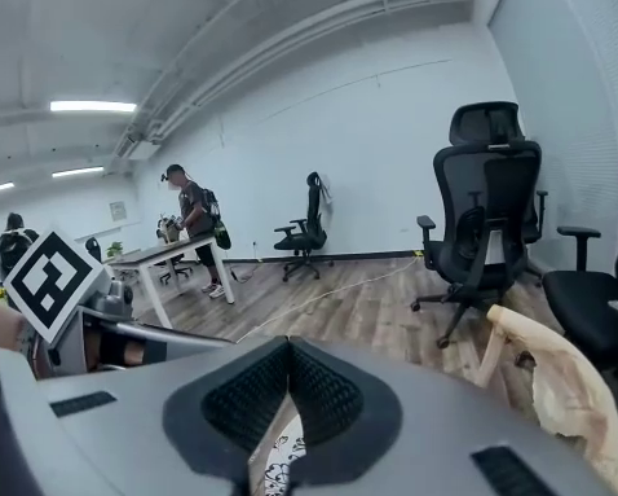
the camera and point 308,330 less than 10 feet apart? Answer yes or no.
Yes
Which one's further back, point 407,262 or point 254,270?
Point 254,270
camera to point 256,71 distance pls
7.2 feet
